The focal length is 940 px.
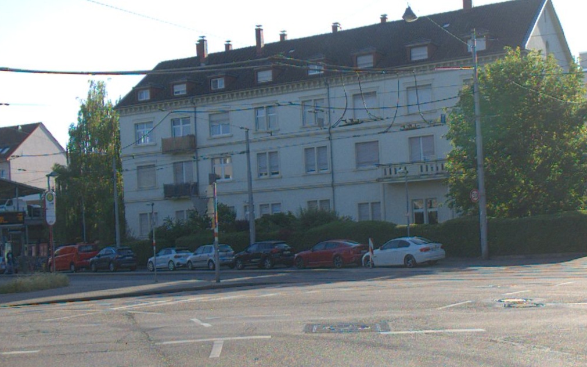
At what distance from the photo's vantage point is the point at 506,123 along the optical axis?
47208 millimetres

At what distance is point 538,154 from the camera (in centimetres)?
4828

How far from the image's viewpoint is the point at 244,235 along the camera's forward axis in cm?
5989

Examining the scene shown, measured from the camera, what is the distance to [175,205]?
79515 millimetres

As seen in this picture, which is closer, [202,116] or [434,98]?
[434,98]

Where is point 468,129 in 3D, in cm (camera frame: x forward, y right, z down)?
(5149, 967, -281)

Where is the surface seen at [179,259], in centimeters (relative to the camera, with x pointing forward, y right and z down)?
(5983, -724, 464)

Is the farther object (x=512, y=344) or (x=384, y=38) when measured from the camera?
(x=384, y=38)

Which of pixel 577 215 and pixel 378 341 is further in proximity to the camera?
pixel 577 215

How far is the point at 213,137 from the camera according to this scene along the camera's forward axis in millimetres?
77609

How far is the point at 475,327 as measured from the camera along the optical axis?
13.2m

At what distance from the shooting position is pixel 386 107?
69.6m

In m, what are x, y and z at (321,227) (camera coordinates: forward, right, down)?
(54.40, 1.61, 2.45)

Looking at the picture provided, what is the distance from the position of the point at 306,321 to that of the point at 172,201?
65.9m

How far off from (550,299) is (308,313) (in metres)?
4.60

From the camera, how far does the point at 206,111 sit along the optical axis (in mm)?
78059

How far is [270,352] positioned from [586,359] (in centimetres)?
377

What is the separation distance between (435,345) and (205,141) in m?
67.2

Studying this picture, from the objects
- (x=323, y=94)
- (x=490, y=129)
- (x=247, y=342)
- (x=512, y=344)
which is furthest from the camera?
(x=323, y=94)

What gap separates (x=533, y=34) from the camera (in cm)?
6789

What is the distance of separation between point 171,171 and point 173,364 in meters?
69.6

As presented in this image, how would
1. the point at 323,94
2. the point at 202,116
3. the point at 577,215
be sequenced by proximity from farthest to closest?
1. the point at 202,116
2. the point at 323,94
3. the point at 577,215

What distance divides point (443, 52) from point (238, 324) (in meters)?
56.0
